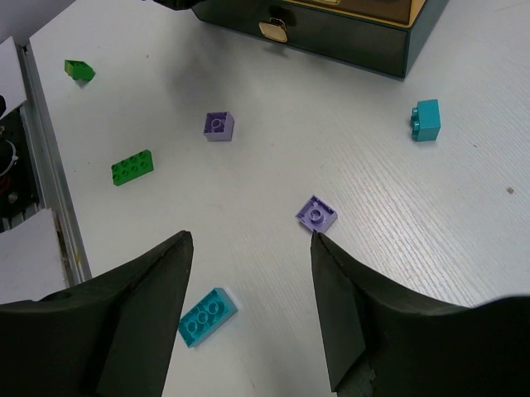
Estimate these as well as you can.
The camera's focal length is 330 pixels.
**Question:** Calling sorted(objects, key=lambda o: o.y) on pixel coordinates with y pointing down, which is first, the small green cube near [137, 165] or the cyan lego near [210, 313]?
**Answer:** The small green cube.

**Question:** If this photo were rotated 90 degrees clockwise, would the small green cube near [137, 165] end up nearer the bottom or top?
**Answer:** Top.

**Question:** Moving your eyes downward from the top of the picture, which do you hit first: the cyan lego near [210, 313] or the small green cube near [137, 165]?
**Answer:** The small green cube.

